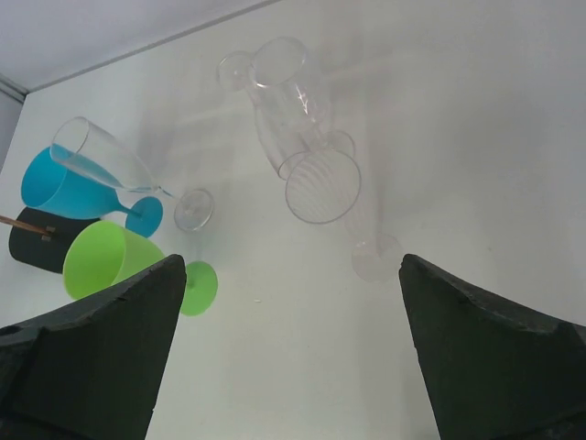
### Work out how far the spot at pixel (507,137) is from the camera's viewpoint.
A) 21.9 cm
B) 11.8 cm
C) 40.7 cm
C)

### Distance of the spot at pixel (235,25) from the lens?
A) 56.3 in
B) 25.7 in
B)

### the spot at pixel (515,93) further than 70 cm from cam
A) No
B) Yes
A)

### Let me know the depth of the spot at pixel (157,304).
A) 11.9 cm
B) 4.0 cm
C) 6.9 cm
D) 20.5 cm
A)

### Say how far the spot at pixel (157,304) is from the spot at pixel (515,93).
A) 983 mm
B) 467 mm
B)

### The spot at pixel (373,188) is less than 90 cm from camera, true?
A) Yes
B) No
A)

